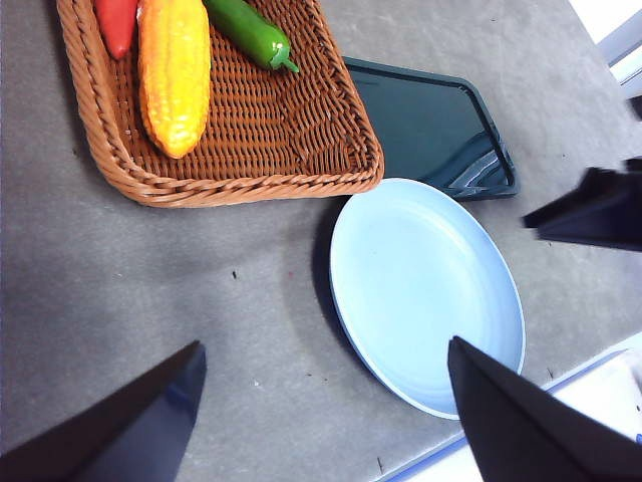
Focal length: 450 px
The range from the camera to the point at <4, 55> is 29.3 cm.
Comparing the point at <505, 389> and the point at <47, 409>, the smaller distance from the camera belongs to the point at <505, 389>.
In this photo, of the point at <327, 456> and the point at <596, 292>, the one closer to the camera is the point at <327, 456>.
